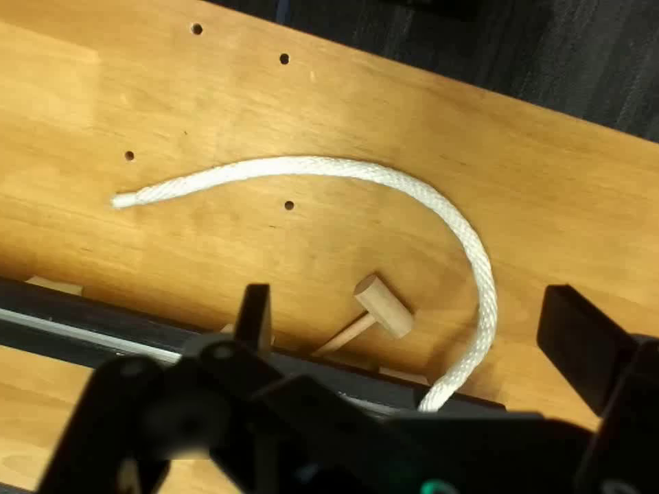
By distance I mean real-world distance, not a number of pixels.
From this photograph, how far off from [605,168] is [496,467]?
1.468 feet

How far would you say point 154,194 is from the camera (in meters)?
0.478

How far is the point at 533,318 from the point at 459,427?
17.91 inches

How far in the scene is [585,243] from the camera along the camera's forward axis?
483 millimetres

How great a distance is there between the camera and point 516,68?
1.258 m

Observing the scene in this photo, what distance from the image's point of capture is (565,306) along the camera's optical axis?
148 mm

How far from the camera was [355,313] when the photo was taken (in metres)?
0.517

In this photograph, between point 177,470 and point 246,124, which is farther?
point 177,470

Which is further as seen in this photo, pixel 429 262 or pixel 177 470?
pixel 177 470

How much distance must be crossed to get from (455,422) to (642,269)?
0.479m

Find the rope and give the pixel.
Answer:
(384, 174)

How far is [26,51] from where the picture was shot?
453mm

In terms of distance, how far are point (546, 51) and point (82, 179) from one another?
3.775 feet

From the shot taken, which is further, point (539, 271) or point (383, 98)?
point (539, 271)

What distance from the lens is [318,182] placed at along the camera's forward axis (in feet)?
1.565

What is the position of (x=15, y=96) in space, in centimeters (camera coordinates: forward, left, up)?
(46.6, 29.5, 14.2)

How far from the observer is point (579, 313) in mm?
141

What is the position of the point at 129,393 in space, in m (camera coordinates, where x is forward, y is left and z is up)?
(0.097, 0.039, -0.029)
